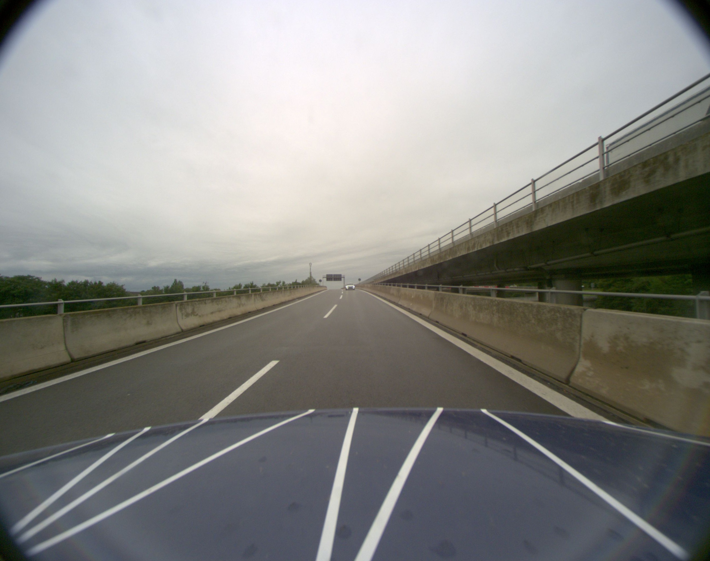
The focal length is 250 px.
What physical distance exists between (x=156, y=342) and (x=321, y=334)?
15.5ft

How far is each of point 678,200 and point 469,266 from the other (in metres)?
13.9

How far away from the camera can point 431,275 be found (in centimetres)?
2910

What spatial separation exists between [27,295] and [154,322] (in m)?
86.4

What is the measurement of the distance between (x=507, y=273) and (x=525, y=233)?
196 inches

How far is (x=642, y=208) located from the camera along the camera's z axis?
6.03 m

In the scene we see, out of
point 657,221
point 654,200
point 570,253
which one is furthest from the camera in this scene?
point 570,253

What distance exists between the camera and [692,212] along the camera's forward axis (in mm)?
6223

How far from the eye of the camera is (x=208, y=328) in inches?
380

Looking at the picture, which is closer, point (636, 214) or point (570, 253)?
point (636, 214)

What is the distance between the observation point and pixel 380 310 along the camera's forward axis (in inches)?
536

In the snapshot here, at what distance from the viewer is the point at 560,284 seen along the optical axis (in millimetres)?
11882

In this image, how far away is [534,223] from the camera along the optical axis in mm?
8205

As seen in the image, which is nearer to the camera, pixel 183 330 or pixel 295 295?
pixel 183 330

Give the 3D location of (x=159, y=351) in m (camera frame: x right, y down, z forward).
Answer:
(-5.64, 1.94, 7.14)

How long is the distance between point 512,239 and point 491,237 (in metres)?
1.45

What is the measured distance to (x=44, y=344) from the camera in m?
4.86

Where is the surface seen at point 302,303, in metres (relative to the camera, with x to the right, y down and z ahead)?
(-4.33, 1.59, 20.18)

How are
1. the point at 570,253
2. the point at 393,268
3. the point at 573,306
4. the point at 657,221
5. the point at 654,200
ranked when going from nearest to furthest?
the point at 654,200, the point at 657,221, the point at 570,253, the point at 573,306, the point at 393,268

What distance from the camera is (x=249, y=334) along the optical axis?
27.8ft

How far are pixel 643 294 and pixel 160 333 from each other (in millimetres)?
105432

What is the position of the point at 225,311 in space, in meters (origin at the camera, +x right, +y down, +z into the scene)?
(-5.85, 1.27, 11.09)

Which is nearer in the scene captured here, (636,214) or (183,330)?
(636,214)
